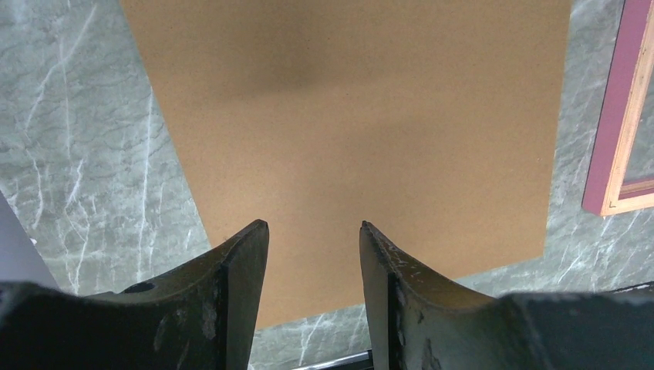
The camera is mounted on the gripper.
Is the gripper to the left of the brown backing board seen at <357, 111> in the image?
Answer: Yes
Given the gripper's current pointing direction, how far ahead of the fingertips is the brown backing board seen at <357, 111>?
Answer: 12.1 cm
